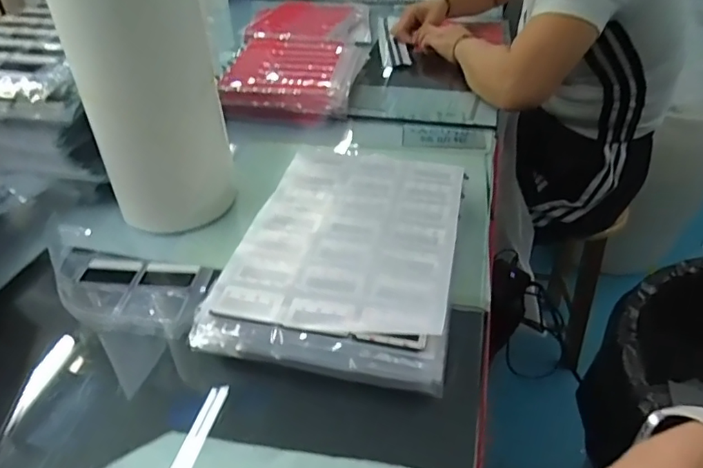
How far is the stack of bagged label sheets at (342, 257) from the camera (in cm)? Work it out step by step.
Opposite edges: (190, 329), (444, 377)
Real span ~ 25.5 cm
Span in the image = sqrt((444 - 190)**2 + (377 - 329)**2) = 258 px
Focal length ~ 530 px
Distance from the camera = focal length * real span / span in the image = 530 * 25.5 / 258 = 52.4 cm
